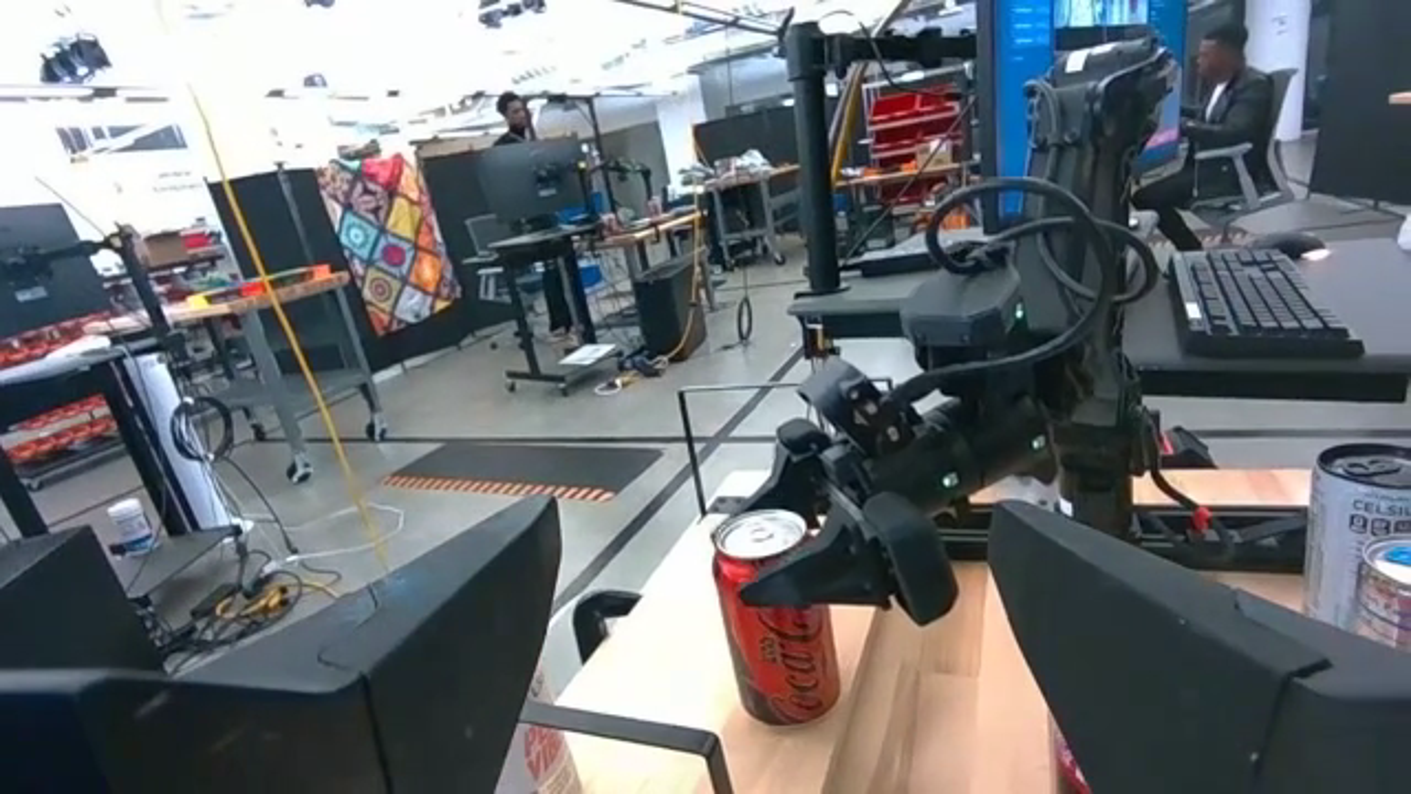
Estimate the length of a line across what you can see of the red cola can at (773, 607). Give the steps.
Actual size ≈ 13.4 cm
Edges: (753, 511), (799, 722)
Size in pixels = √((799 - 753)² + (722 - 511)²) = 216 px
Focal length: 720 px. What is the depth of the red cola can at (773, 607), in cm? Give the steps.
Distance from the camera = focal length × actual size / size in pixels = 720 × 13.4 / 216 = 44.7 cm
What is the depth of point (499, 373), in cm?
507.6
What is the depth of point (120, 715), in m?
0.036
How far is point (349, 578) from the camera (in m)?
2.678
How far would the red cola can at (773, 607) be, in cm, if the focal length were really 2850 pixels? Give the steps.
Distance from the camera = focal length × actual size / size in pixels = 2850 × 13.4 / 216 = 176.8 cm
